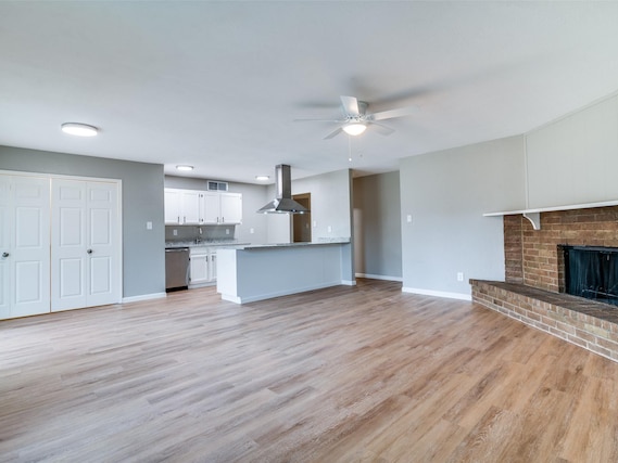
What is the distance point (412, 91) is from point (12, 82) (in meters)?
3.45

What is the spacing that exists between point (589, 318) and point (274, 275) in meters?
4.05

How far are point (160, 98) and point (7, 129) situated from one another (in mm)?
2321

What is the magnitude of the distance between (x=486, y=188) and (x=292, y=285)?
11.6 ft

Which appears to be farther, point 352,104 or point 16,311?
point 16,311

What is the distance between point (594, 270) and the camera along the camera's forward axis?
3.54m

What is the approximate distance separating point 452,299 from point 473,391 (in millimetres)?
2990

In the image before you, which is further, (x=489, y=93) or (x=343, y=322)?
(x=343, y=322)

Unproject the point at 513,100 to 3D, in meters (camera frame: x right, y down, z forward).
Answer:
(2.07, -1.33, 3.16)

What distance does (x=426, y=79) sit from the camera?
2.65m

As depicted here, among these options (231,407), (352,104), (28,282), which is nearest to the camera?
(231,407)

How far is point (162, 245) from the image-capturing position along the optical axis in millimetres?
5620

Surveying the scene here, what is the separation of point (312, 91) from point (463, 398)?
2.68 m

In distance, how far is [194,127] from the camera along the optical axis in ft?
12.2

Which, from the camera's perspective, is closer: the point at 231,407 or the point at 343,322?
the point at 231,407

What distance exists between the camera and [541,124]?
3.92m

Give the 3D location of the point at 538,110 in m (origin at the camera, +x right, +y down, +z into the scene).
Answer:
(2.53, -1.34, 3.44)

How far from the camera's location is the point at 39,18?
5.88 feet

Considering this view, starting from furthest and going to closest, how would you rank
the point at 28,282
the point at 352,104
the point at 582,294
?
the point at 28,282 → the point at 582,294 → the point at 352,104

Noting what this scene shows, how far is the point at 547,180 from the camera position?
13.0 feet

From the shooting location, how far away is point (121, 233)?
202 inches

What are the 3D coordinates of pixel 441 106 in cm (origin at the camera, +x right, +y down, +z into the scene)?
(139, -131, 325)

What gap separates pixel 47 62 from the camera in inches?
88.1
